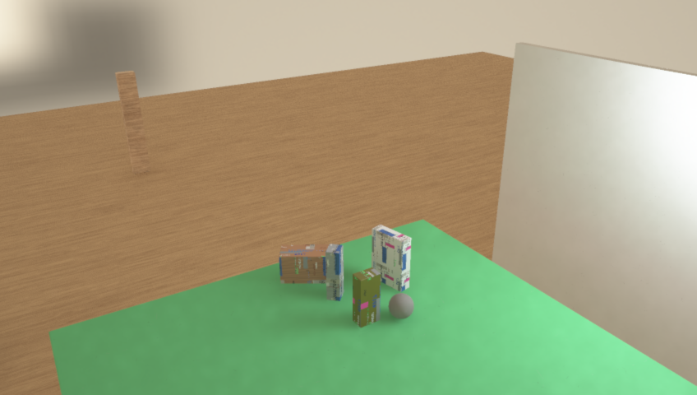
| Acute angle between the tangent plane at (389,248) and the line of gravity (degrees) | 0 |
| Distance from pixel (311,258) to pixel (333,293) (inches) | 3 |
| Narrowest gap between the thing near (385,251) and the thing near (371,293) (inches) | 3 |
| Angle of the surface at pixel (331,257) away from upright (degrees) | 0 |
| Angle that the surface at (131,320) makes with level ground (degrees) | 0 |
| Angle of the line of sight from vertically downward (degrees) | 66 |
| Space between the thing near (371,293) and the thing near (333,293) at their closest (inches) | 2 |
